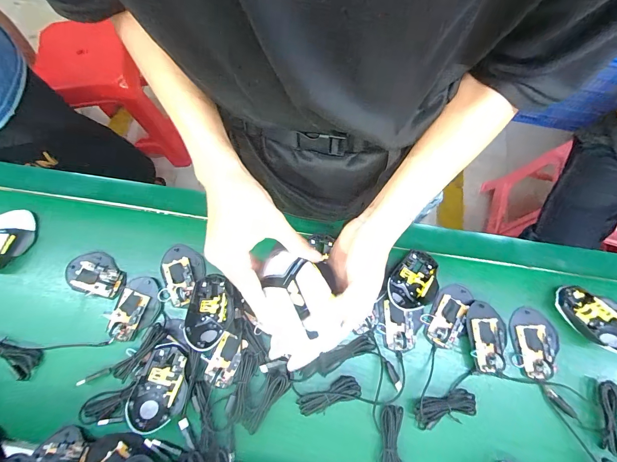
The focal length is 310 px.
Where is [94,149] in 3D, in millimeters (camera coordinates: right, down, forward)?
(-645, -247, 943)

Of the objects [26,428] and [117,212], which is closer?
[26,428]

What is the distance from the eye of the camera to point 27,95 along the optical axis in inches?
27.40

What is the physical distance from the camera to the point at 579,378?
49.2cm

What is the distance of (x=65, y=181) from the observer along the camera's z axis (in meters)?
0.63

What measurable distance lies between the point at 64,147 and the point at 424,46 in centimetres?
92.9

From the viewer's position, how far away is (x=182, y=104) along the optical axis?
1.009 ft

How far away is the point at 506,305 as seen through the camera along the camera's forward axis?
53.4cm

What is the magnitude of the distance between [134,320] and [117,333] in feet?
0.10

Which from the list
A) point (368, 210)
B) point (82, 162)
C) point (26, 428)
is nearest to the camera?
point (368, 210)

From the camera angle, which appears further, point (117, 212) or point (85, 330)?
point (117, 212)

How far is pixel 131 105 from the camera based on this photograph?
1.11 m

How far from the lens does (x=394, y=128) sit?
0.32m

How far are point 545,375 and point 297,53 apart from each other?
578 millimetres

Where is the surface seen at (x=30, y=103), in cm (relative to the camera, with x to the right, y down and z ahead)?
(-62.5, -28.7, 70.4)

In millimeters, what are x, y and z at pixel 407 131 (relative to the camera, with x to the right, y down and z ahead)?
(104, -105, 328)

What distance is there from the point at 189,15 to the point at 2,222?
0.56 m

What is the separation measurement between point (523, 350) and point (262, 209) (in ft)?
1.62

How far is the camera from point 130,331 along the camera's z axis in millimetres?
516

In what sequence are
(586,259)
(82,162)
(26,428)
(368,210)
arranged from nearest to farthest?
1. (368,210)
2. (26,428)
3. (586,259)
4. (82,162)

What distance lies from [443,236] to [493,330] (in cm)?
17.6

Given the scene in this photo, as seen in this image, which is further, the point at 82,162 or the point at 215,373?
the point at 82,162

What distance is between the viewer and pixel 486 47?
25.7 cm
